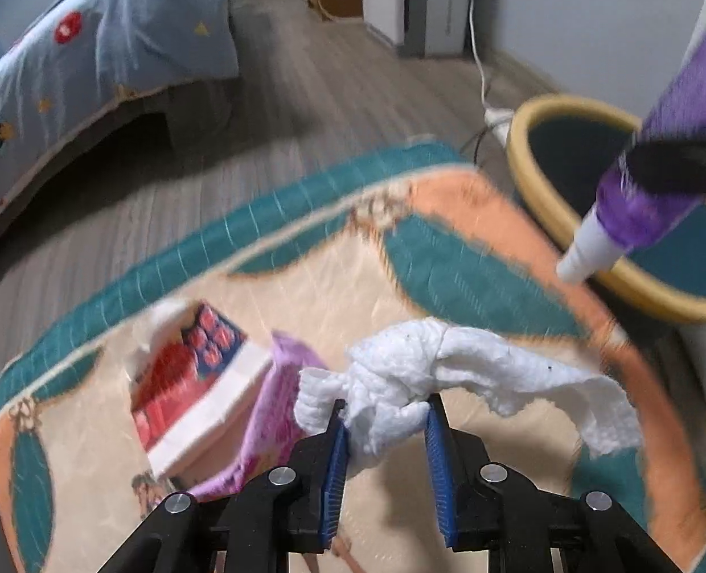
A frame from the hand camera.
Question: Less than 30 centimetres from the camera: is that where the surface at (557, 491) is?
Answer: yes

Question: How far does the pink wrapper near (276, 419) lie from the point of view of this shot, in cm?
Answer: 14.9

Question: what is distance of the red-and-white carton near (202, 379) to the camera
Give it in cm.
Answer: 17.3

Question: Taking the crumpled white tissue near (447, 368) as the reference, how far behind it is the surface at (97, 362) in depth, in cm?
Answer: 8.9

Question: In this image, which is closer: the surface at (551, 173) or the surface at (203, 103)?
Answer: surface at (551, 173)

